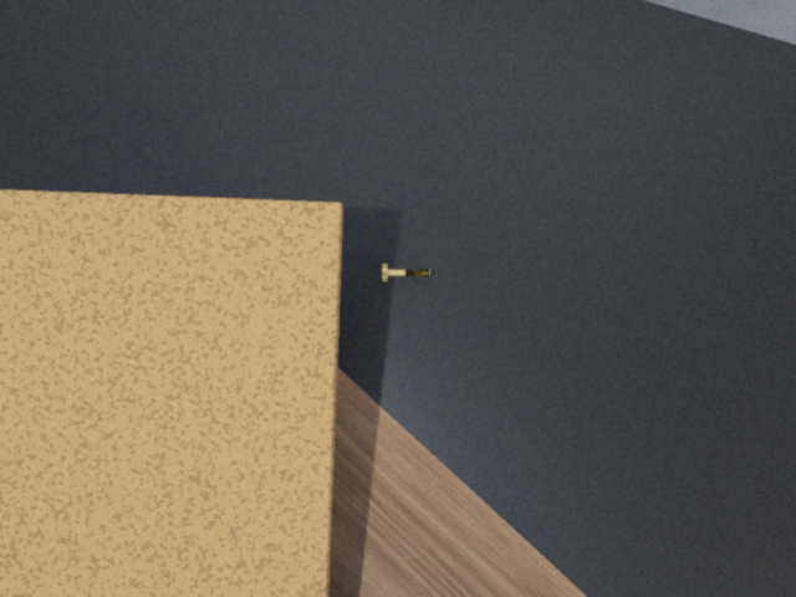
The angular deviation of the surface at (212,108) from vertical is 90°.
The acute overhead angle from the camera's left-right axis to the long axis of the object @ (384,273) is 1°.
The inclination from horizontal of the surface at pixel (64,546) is 13°.
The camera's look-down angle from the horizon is 78°.
